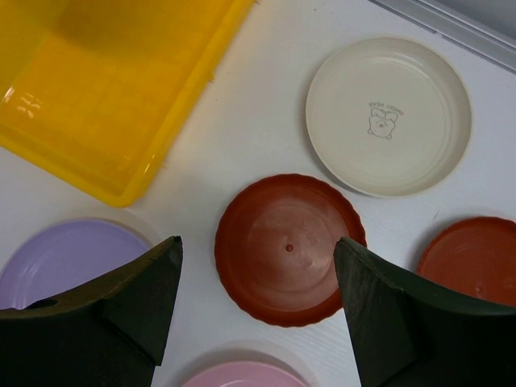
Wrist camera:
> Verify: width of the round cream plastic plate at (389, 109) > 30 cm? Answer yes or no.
no
